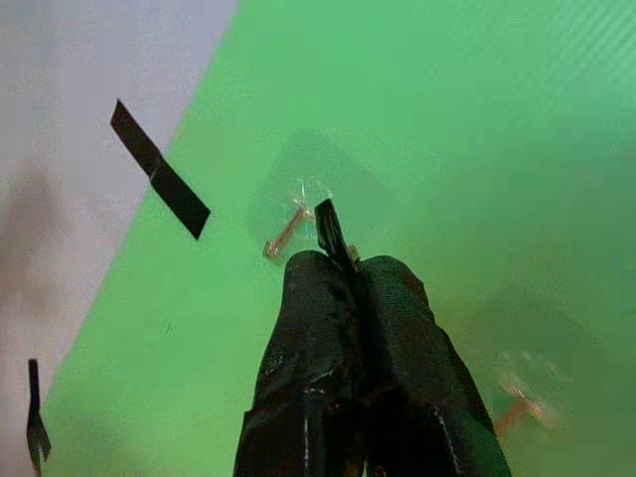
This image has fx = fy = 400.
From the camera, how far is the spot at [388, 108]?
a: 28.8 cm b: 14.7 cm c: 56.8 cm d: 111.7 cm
b: 14.7 cm

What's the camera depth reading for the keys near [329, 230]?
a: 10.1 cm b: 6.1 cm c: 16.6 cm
a: 10.1 cm

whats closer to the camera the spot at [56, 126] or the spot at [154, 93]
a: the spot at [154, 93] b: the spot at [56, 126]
a: the spot at [154, 93]

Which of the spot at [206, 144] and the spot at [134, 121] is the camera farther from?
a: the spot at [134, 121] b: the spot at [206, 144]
a: the spot at [134, 121]

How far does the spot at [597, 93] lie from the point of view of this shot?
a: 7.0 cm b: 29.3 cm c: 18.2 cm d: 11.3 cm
d: 11.3 cm

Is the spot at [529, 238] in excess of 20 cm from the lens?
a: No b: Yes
a: No

